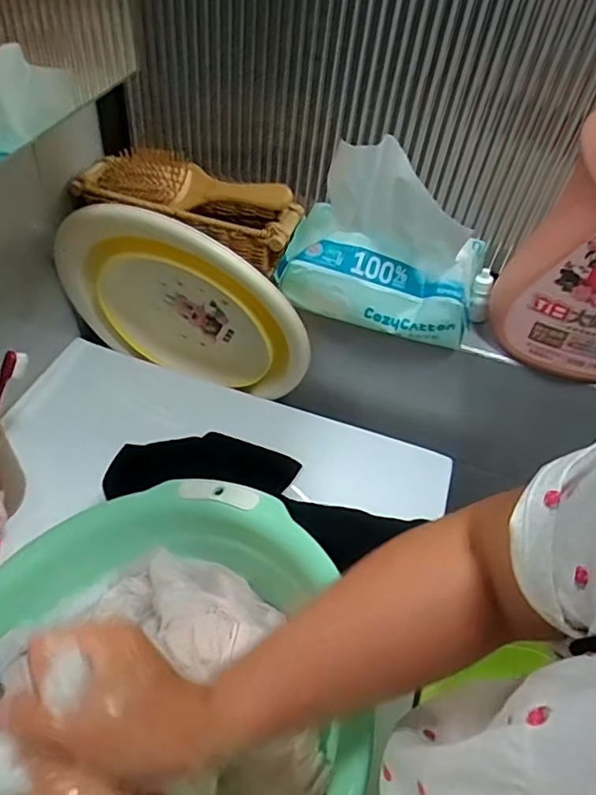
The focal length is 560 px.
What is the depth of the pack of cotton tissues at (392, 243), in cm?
55.3
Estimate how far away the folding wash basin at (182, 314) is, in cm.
62.1
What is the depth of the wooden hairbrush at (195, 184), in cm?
59.7
